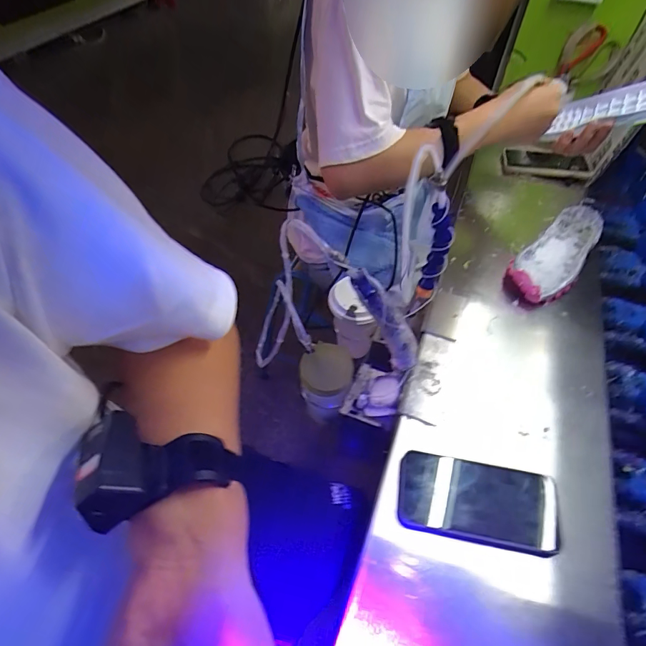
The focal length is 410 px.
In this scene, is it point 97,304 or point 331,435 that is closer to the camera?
point 97,304

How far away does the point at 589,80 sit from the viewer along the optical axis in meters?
0.98

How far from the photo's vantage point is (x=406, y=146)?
51.8 centimetres

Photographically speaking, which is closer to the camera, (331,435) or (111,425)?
(111,425)

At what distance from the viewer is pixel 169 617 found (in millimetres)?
213

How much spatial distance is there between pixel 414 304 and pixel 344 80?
1.086 feet

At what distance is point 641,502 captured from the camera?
0.49 metres

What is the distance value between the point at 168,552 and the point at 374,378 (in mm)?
407

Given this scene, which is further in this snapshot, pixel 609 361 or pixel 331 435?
pixel 331 435

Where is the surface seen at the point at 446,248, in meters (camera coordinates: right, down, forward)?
(0.170, -0.102, 0.561)

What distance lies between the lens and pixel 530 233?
2.601 ft

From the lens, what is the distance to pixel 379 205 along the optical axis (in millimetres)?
784

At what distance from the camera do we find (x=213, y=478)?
0.833 ft

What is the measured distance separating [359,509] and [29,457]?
1.415 ft

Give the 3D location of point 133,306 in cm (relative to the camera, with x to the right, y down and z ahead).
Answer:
(-11.6, -1.0, 25.1)

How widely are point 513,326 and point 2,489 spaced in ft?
1.96

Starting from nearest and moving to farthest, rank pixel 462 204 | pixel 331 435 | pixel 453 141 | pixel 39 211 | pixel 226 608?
pixel 39 211, pixel 226 608, pixel 453 141, pixel 462 204, pixel 331 435

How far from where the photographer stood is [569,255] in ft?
2.24

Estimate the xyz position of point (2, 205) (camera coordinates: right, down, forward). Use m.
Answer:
(-0.137, -0.050, 0.175)

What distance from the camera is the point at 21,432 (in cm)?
22.1

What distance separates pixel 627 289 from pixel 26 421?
0.87m

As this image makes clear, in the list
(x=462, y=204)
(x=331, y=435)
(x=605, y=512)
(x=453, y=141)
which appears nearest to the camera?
(x=605, y=512)
